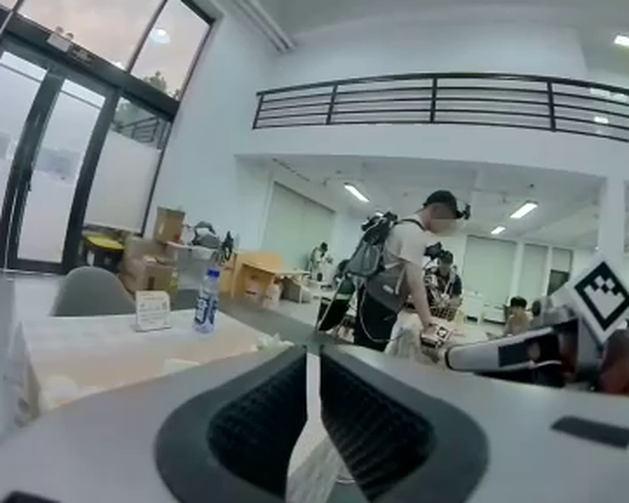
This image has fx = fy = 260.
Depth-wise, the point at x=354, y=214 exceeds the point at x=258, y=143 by 184 cm.
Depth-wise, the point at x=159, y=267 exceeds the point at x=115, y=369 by 237 cm.
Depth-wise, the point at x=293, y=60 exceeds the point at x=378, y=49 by 78 cm.
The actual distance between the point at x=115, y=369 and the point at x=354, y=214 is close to 568 cm.
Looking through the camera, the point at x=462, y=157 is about 265 cm away.
